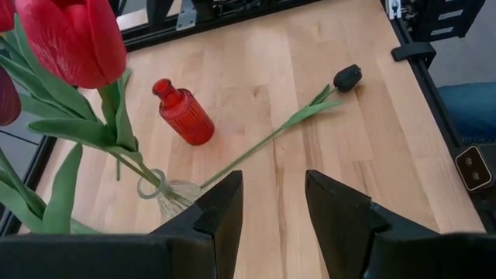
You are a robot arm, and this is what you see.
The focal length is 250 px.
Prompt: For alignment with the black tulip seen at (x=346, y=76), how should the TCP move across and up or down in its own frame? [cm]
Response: 13.9 centimetres right; 1.9 centimetres up.

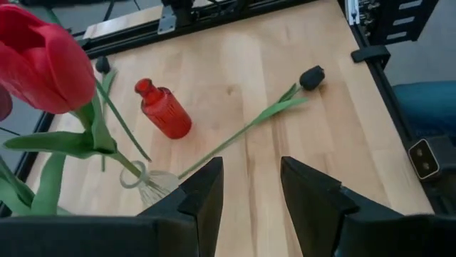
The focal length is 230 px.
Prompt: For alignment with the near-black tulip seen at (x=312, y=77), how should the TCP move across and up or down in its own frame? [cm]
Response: 13.1 centimetres right; 0.6 centimetres up.

